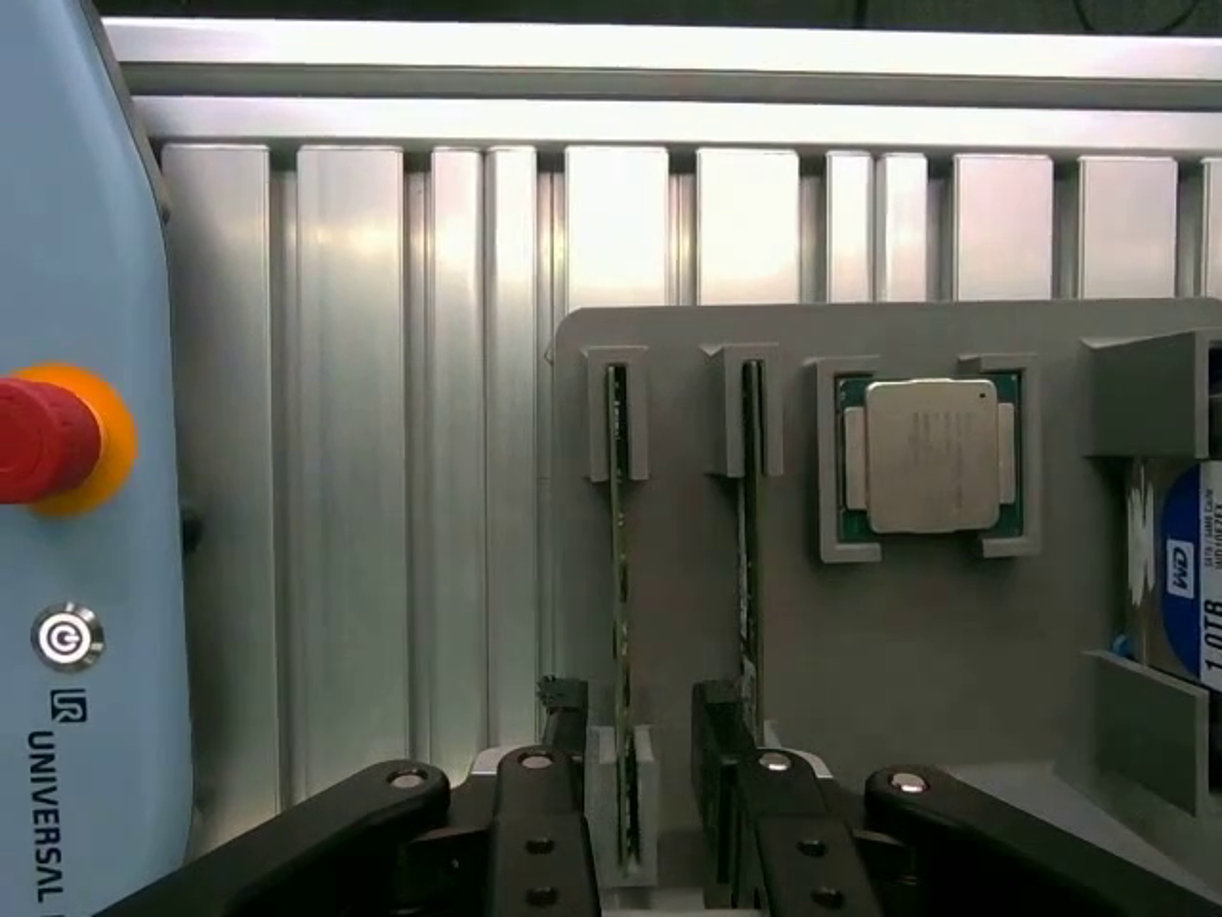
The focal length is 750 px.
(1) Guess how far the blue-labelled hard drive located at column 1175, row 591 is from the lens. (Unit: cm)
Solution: 20.4 cm
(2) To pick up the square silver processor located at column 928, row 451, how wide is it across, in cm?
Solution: 3.8 cm
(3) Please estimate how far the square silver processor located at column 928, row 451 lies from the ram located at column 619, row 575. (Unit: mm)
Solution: 93 mm
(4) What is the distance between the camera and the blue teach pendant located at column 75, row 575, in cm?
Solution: 18.7 cm
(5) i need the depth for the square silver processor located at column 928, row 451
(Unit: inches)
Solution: 8.3 in
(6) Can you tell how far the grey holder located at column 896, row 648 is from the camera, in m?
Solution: 0.225 m
